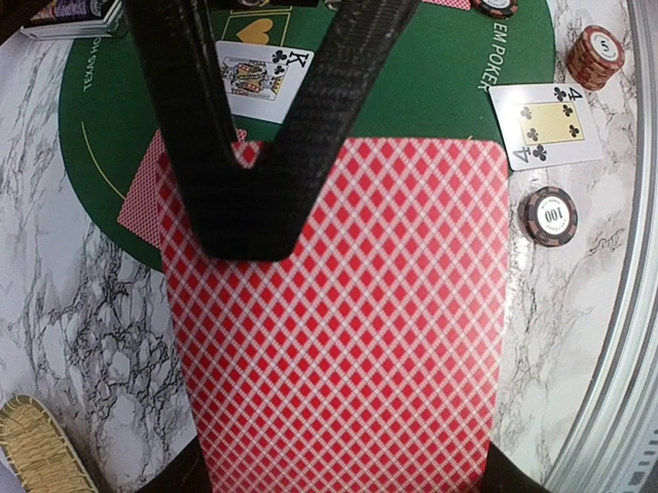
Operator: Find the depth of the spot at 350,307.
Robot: 6.0 centimetres.
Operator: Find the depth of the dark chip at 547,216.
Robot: 19.9 centimetres.
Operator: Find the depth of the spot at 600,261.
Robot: 20.2 centimetres.
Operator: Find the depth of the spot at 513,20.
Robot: 21.0 centimetres.
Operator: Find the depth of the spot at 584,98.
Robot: 20.4 centimetres.
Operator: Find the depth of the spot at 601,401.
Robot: 19.9 centimetres.
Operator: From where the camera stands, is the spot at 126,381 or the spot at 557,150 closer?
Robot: The spot at 557,150.
